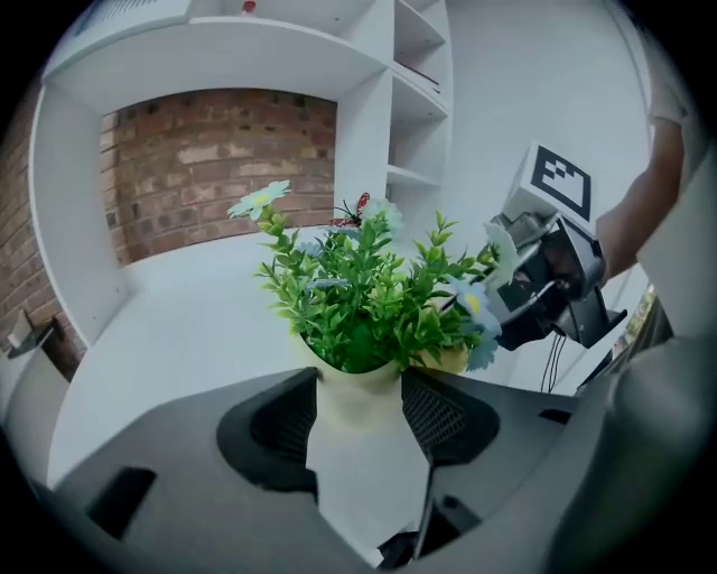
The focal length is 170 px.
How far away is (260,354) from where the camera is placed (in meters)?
0.186

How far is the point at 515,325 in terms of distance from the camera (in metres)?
0.122

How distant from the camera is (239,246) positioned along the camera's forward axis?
0.413 m

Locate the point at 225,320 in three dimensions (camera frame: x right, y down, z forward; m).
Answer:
(-0.218, 0.057, 0.230)

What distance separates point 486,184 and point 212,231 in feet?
2.817

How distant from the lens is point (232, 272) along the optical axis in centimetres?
35.2

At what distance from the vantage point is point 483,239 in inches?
18.05

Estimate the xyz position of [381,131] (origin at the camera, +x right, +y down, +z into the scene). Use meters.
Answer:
(0.050, -0.356, 0.310)

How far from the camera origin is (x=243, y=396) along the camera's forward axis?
0.168ft

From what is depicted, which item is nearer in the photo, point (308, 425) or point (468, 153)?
point (308, 425)

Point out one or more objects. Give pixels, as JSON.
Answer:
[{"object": "cream flower pot", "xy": [360, 390]}]

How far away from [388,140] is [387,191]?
385 mm

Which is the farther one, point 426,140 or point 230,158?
point 426,140

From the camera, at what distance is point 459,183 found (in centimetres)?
45.8

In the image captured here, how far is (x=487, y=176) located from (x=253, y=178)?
0.721m

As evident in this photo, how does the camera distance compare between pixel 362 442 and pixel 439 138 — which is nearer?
pixel 362 442

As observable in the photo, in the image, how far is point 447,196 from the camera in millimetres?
501

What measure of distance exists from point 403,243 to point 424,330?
66.0 centimetres
